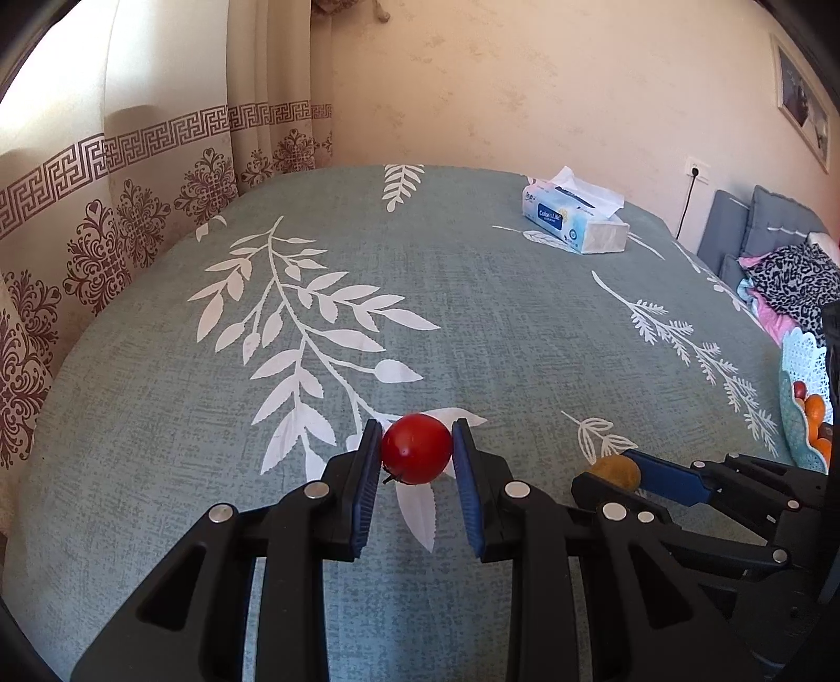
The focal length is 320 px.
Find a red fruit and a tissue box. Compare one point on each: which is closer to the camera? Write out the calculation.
Red fruit: at (415, 444), depth ≈ 11.1 cm
Tissue box: at (552, 206), depth ≈ 34.8 cm
Comparison: 11.1 < 34.8
Answer: red fruit
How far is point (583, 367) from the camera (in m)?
0.20
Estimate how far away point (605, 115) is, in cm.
81.6
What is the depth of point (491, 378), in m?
0.20
